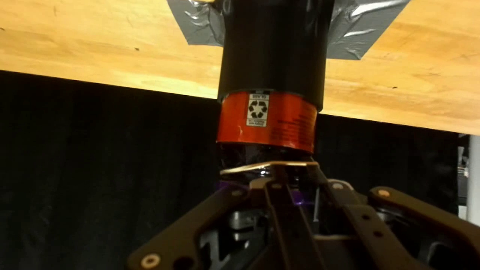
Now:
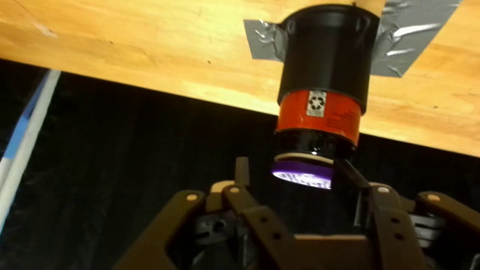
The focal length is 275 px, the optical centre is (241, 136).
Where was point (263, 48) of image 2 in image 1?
[199, 32]
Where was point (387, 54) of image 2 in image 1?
[345, 35]
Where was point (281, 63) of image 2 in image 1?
[222, 50]
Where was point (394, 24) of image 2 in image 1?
[353, 1]
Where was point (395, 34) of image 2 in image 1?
[353, 13]
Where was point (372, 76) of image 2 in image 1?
[328, 60]
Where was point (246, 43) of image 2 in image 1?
[177, 27]
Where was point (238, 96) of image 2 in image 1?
[182, 84]
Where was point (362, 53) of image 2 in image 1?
[315, 40]
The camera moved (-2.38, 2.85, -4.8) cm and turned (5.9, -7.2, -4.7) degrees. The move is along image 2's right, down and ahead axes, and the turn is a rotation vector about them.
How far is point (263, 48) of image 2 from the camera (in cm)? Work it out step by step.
Same point in image 1: (199, 32)
Lens distortion: small
Without the rotation = (199, 32) rotated by (-5.9, 7.2, 4.7) degrees = (242, 63)
Parallax in x = 242 - 263 = -21 px
Pixels from centre = 242 - 241 = 1 px
Depth = (focal length * move right - pixels from centre * move ahead) / parallax = (275 * (-2.38) - 1 * (-4.8)) / (-21) = (-654.5 - (-4.8)) / (-21) = -649.7 / (-21) = 30.9 cm
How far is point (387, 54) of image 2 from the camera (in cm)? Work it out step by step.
Same point in image 1: (345, 35)
Lens distortion: small
Without the rotation = (345, 35) rotated by (-5.9, 7.2, 4.7) degrees = (390, 72)
Parallax in y = 72 - 54 = 18 px
Pixels from centre = 72 - 136 = -64 px
Depth = (focal length * move down - pixels from centre * move ahead) / parallax = (275 * 2.85 - (-64) * (-4.8)) / 18 = (783.75 - 307.2) / 18 = 476.55 / 18 = 26.5 cm
